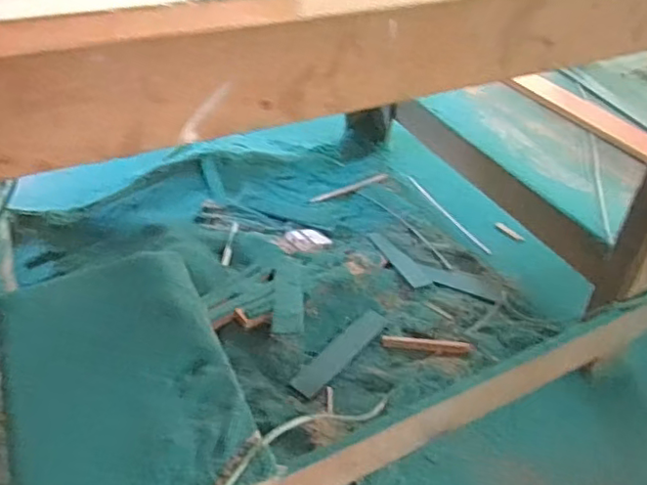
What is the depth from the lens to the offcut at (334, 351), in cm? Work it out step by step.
Edge pixels: (296, 392), (381, 315)
True size across the view ≈ 22.0 cm
Size in pixels = sqrt((381 - 296)^2 + (392 - 315)^2) = 115 px
Focal length ≈ 590 px
Distance from the camera = focal length * true size / size in pixels = 590 * 22.0 / 115 = 112.9 cm
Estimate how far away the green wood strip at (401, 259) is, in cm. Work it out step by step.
Edge pixels: (372, 233), (427, 286)
True size across the view ≈ 17.3 cm
Size in pixels = sqrt((427 - 372)^2 + (286 - 233)^2) = 76 px
Distance from the camera = focal length * true size / size in pixels = 590 * 17.3 / 76 = 134.3 cm
